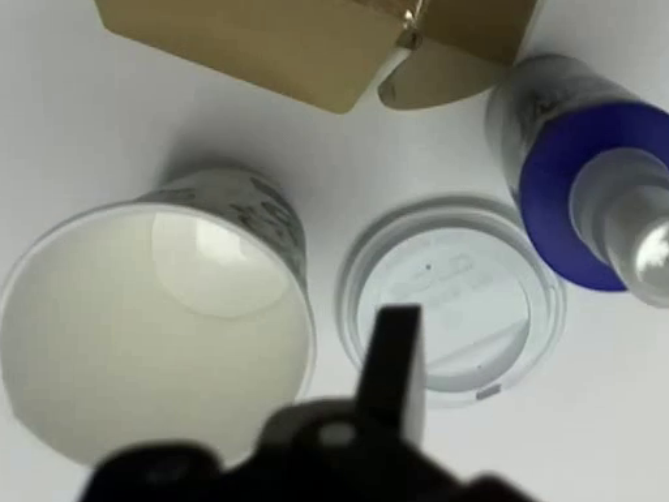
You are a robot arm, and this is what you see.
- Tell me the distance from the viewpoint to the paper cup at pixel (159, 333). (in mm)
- 356 mm.
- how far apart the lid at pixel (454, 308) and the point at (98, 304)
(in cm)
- 13.5 cm.
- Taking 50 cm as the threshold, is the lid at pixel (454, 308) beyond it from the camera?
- No.
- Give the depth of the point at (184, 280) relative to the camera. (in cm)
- 38.4 cm.
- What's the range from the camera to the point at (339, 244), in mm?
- 387 mm.
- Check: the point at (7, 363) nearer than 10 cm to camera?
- No.
